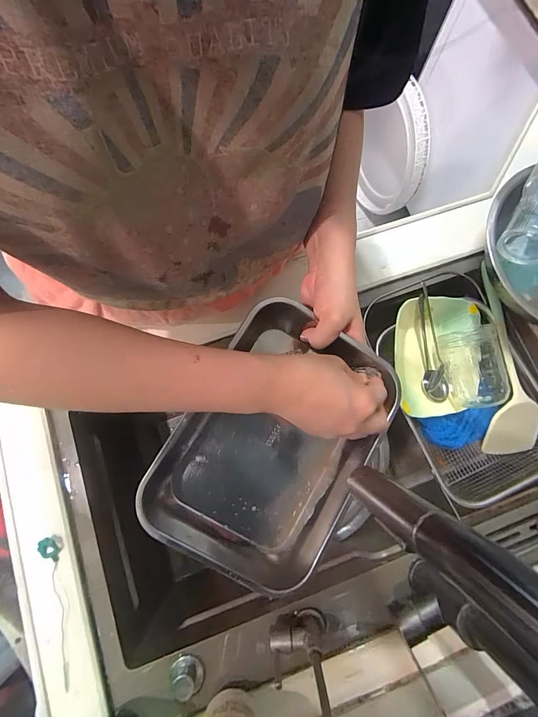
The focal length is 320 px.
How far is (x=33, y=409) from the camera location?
459 millimetres

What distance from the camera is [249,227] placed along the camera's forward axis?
0.949ft

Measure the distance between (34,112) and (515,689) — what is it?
0.65 metres

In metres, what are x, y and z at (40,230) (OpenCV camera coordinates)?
(-0.139, -0.078, 0.193)

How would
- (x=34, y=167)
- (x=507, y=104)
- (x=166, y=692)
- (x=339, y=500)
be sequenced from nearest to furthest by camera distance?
(x=34, y=167) < (x=339, y=500) < (x=166, y=692) < (x=507, y=104)

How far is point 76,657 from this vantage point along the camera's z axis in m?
0.40

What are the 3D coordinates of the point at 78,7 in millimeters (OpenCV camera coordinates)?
(-83, -152, 138)

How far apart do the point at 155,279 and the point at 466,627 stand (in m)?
0.47

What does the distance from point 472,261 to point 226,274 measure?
432 millimetres

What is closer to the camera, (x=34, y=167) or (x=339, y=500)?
(x=34, y=167)

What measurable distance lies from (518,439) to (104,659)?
0.67 meters

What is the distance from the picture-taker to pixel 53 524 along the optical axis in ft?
1.41

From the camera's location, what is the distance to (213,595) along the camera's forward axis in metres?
0.63

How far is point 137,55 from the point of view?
0.16 metres

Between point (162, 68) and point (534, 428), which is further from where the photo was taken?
point (534, 428)

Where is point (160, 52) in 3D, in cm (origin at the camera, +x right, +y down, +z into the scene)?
(-5.5, -15.5, 16.1)

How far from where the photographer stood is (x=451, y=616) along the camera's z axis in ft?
1.16

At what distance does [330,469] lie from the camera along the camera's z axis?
34.8 centimetres

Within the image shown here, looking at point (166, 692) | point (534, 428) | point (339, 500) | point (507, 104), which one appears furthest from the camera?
point (507, 104)

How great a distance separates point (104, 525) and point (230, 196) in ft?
1.58

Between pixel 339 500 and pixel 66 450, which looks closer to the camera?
pixel 339 500

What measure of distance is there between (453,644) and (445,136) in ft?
4.22

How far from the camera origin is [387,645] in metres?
0.42
